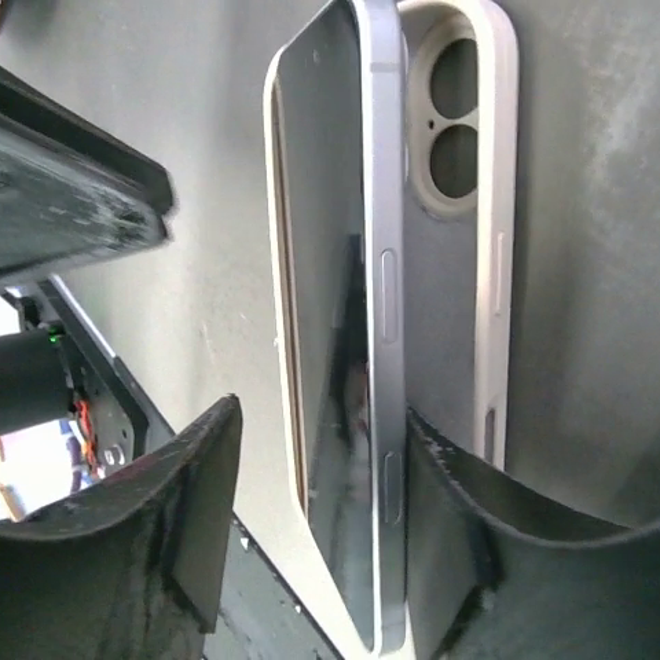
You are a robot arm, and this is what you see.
Question: Exercise: find the lateral displacement from the fingertips to the phone at pixel 336,81. In millimetres, please. Roughly is fine.
Answer: right 5 mm

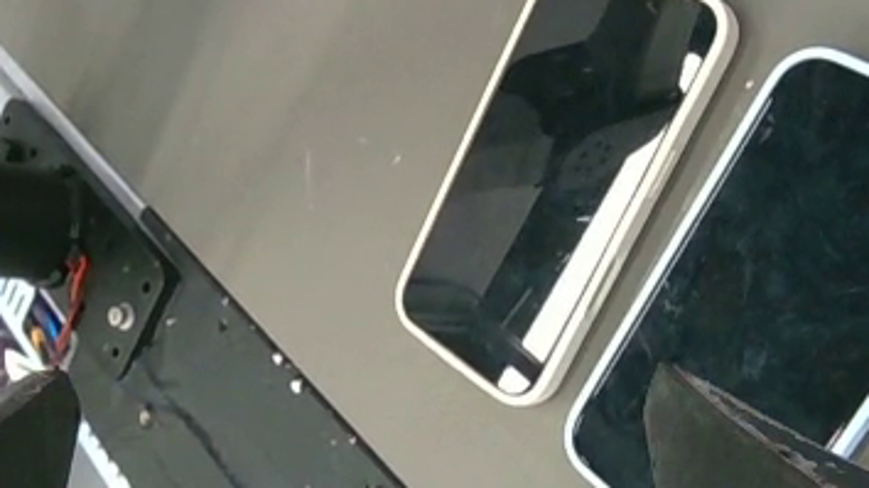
Question: Exercise: find the lateral displacement from the fingertips to the phone at pixel 617,50.
A. left 81 mm
B. right 81 mm
Answer: B. right 81 mm

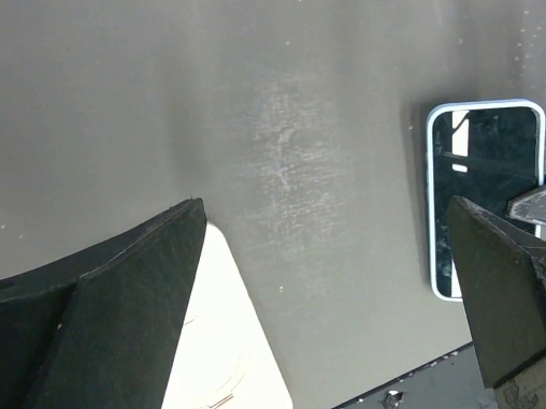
Question: Exercise: find the lateral displacement from the fingertips to the phone.
A. left 116 mm
B. right 116 mm
Answer: B. right 116 mm

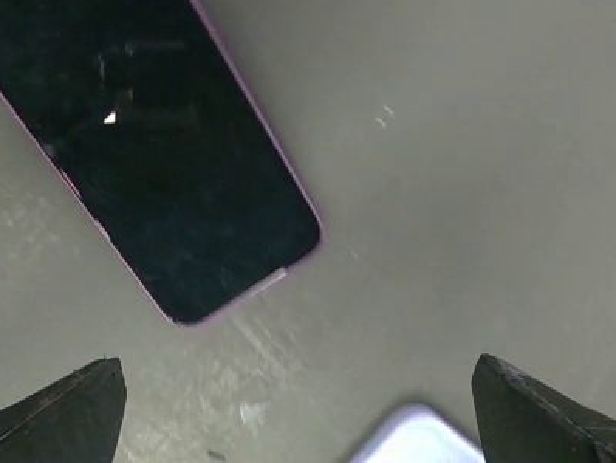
Question: Exercise: find the lateral displacement from the fingertips to the phone at pixel 78,13.
A. left 71 mm
B. right 71 mm
Answer: A. left 71 mm

